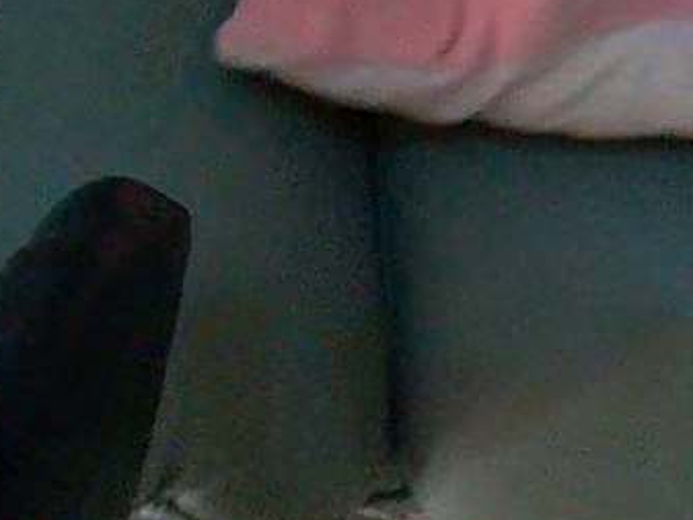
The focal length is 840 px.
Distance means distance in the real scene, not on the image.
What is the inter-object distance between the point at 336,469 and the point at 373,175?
0.251 feet

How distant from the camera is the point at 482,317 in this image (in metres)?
0.20

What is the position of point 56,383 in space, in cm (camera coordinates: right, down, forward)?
(-2.4, 1.0, 7.1)

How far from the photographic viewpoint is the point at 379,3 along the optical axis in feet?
0.59

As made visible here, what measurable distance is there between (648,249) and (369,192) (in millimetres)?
75

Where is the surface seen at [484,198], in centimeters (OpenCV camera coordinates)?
(3.5, -1.6, 21.0)

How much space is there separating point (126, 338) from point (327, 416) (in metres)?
0.13

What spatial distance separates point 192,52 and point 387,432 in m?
0.11

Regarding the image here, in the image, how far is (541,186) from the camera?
0.668ft

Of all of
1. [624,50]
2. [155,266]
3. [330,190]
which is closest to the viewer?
[155,266]

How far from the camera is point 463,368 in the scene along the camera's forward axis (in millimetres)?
207

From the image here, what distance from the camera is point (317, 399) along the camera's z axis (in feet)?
0.67

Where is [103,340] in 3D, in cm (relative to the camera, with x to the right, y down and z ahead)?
(-2.1, 0.7, 7.5)

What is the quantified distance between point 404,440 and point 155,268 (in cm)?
14.8

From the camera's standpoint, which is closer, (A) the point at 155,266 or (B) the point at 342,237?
(A) the point at 155,266

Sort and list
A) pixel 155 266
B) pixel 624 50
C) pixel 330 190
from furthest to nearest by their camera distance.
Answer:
pixel 330 190 > pixel 624 50 > pixel 155 266

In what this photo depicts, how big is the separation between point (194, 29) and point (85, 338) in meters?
0.15

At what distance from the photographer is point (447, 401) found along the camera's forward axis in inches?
8.24

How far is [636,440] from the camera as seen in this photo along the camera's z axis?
0.619 ft

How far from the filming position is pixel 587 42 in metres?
0.17

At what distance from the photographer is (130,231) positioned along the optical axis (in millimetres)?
81

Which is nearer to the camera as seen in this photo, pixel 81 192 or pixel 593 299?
pixel 81 192

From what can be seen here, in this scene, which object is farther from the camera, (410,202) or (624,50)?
(410,202)
